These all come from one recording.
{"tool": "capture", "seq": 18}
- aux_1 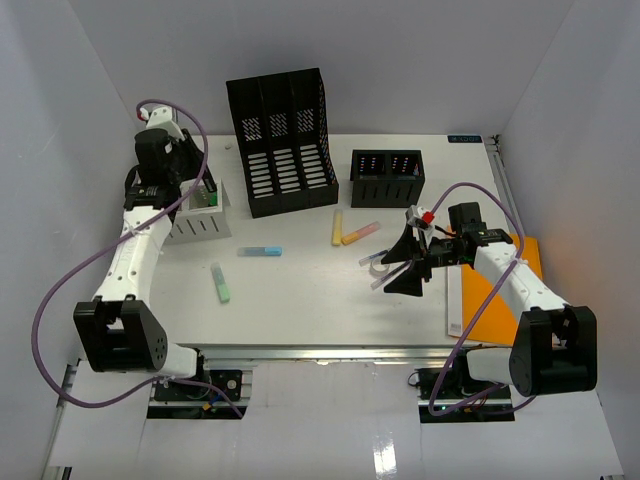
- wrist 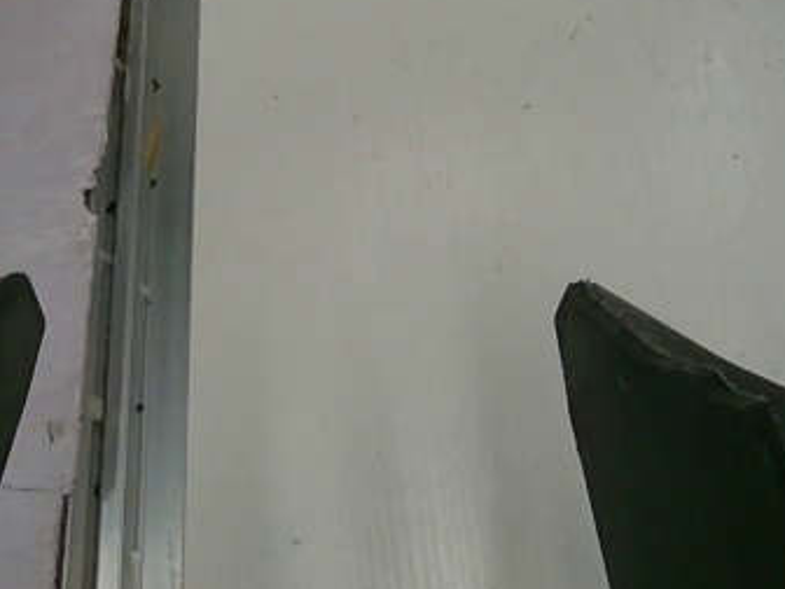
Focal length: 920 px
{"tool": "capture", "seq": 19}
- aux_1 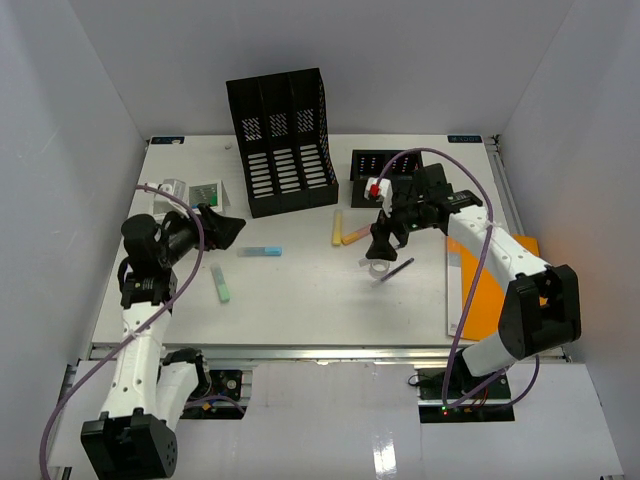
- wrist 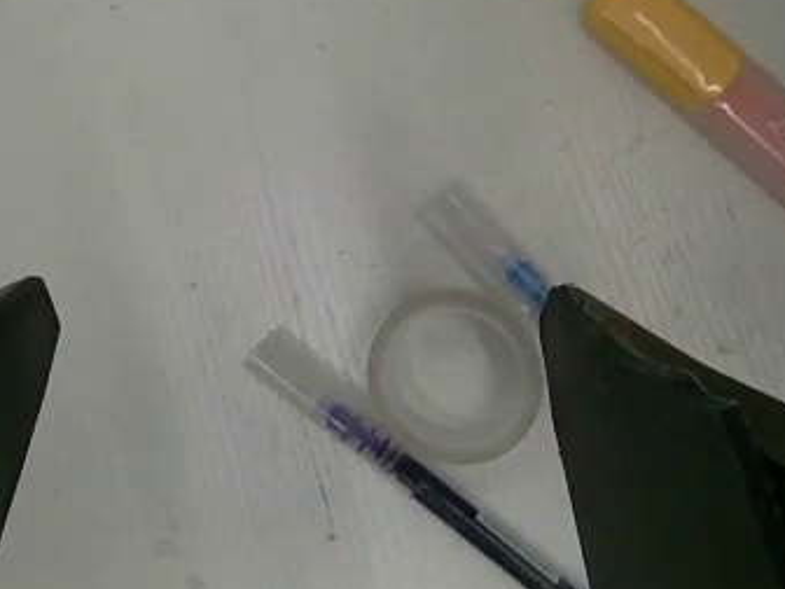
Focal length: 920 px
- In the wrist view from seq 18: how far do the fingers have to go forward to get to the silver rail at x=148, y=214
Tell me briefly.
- About 155 millimeters along the axis.
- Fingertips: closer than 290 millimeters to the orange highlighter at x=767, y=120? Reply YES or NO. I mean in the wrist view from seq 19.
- YES
